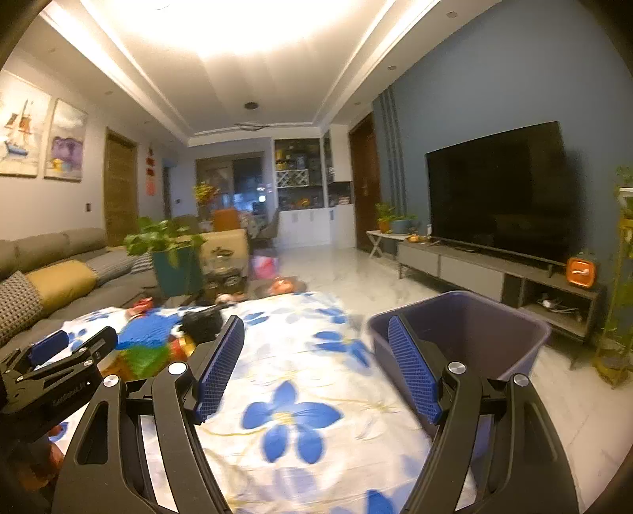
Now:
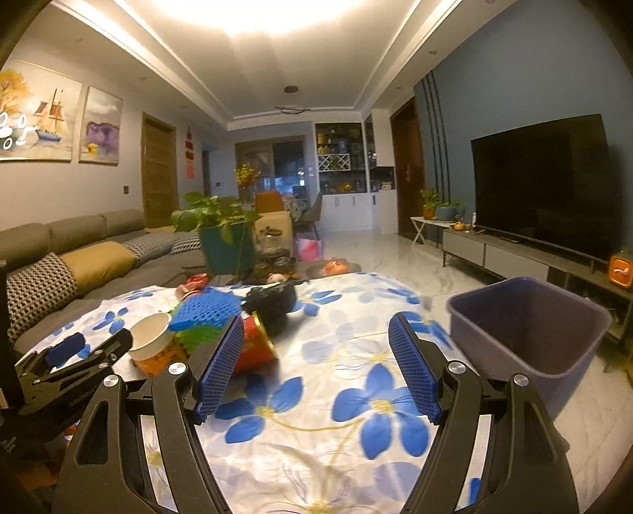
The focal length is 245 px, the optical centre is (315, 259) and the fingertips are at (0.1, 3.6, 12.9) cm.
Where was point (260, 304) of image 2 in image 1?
[191, 327]
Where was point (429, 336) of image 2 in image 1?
[344, 355]
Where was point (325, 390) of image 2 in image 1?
[238, 402]
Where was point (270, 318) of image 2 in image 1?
[200, 338]
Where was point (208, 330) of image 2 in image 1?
[143, 350]
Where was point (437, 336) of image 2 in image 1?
[355, 355]
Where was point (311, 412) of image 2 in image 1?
[225, 420]
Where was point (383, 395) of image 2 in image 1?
[286, 408]
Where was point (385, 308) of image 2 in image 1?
[307, 329]
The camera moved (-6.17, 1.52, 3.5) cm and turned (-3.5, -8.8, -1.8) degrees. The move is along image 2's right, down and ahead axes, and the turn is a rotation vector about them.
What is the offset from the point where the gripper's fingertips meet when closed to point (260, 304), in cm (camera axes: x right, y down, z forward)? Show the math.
In image 1: (191, 327)
Lens distortion: too large to triangulate
Depth by eye ≈ 31.0 cm
Right of the camera ≈ -7.2 cm
Down from the camera ≈ 5.8 cm
From the fingertips = (right, down, depth) − fingertips = (-7.2, 5.8, 31.0) − (0.1, 3.6, 12.9) = (-7.3, 2.2, 18.1) cm
If I closed now, would that point be between the fingertips? no
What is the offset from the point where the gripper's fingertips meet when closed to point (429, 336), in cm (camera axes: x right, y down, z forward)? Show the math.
In image 1: (344, 355)
Lens distortion: too large to triangulate
Depth by eye ≈ 28.1 cm
Right of the camera ≈ 14.6 cm
Down from the camera ≈ 9.9 cm
From the fingertips = (right, down, depth) − fingertips = (14.6, 9.9, 28.1) − (0.1, 3.6, 12.9) = (14.5, 6.3, 15.2) cm
If I closed now, would that point be between the fingertips? no
